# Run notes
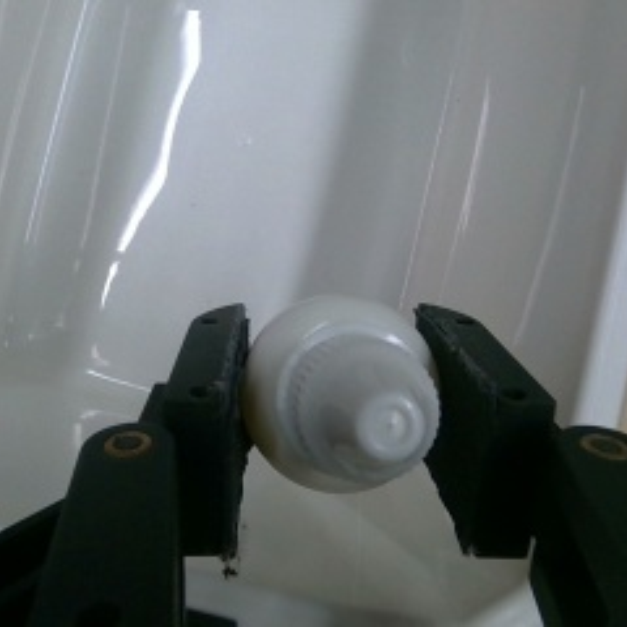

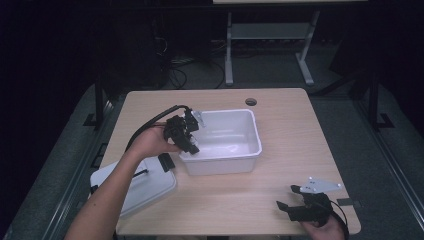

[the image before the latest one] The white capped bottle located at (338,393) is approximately 1.1 inches in width.
